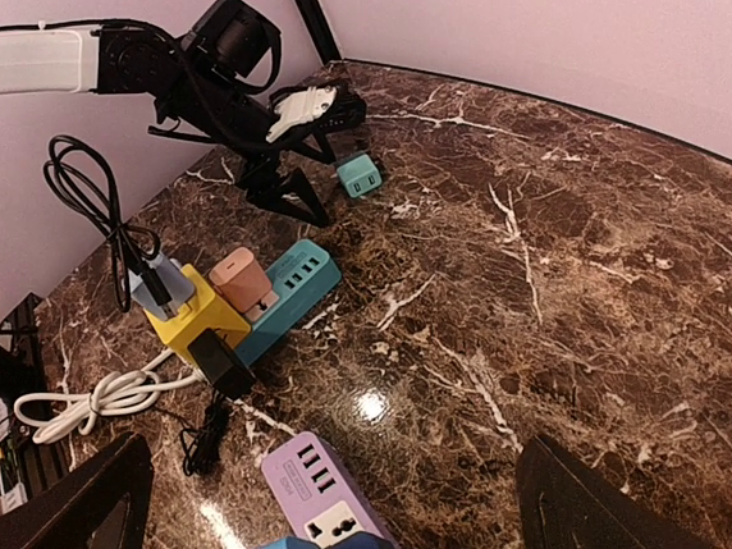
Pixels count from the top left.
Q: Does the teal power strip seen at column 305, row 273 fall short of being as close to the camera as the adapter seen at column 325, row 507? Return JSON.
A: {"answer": "yes"}
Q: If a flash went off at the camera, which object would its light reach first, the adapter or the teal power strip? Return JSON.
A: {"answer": "the adapter"}
